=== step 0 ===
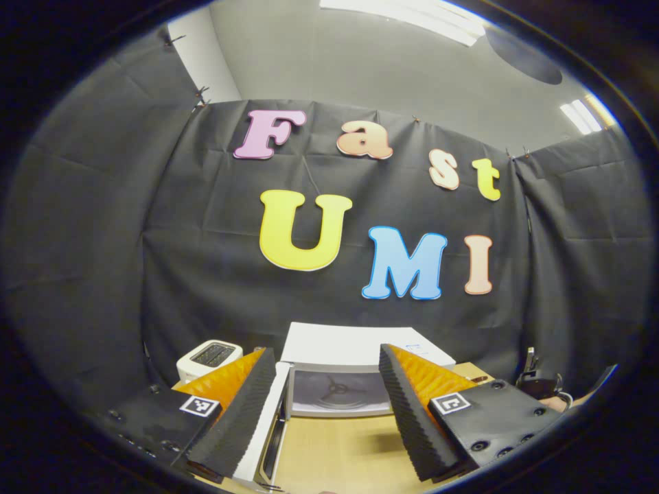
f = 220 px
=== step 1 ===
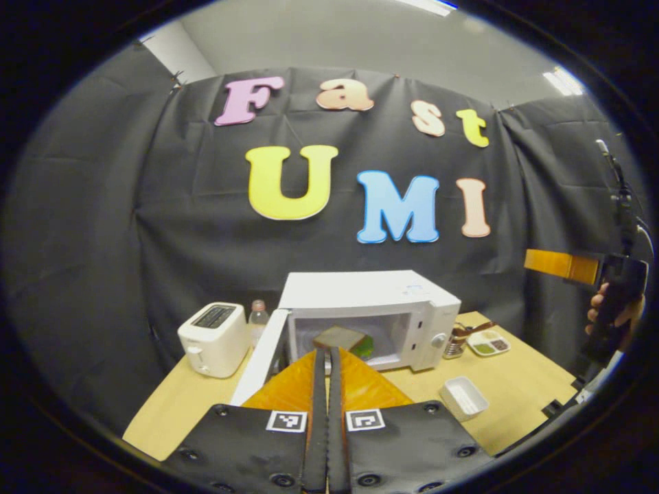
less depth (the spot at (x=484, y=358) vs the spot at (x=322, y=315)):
the spot at (x=322, y=315)
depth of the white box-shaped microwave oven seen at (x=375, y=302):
47.1 centimetres
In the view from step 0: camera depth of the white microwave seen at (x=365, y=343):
53.8 centimetres
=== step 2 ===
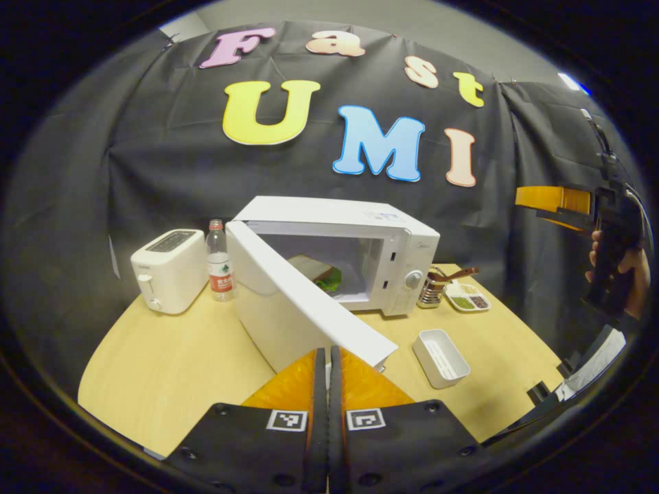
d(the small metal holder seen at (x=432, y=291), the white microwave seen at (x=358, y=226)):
34.1 centimetres
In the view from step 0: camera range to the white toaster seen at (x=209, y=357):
45.8 centimetres
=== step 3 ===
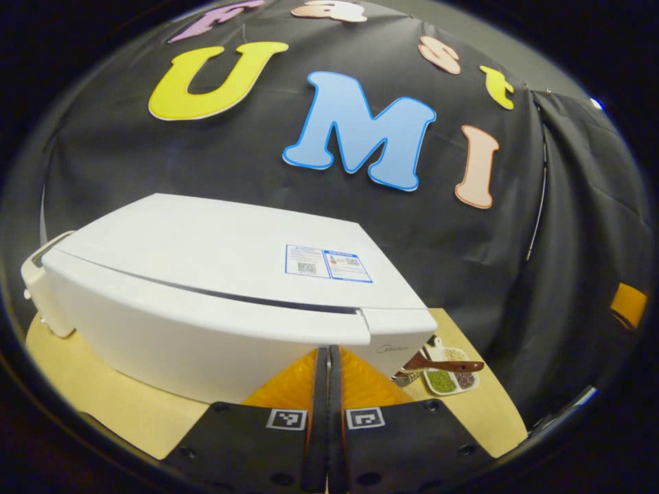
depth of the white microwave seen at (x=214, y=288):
14.8 centimetres
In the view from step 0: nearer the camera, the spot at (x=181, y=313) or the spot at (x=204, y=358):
the spot at (x=204, y=358)
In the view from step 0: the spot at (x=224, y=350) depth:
52.2 centimetres
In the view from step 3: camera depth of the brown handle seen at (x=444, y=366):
25.7 centimetres
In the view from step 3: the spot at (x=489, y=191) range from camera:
57.2 centimetres
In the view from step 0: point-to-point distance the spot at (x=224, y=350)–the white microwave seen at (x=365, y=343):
40.9 centimetres
